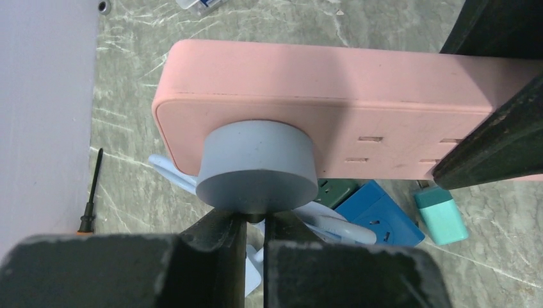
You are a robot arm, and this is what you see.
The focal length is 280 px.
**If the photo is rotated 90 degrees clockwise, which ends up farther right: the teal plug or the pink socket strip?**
The pink socket strip.

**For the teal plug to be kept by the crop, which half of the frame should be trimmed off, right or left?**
Left.

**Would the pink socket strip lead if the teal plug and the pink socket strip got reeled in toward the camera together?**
Yes.

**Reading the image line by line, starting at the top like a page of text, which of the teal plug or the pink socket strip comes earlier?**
The pink socket strip.

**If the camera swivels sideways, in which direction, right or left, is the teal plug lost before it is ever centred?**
Left.

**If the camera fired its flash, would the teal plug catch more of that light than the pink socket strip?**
No.

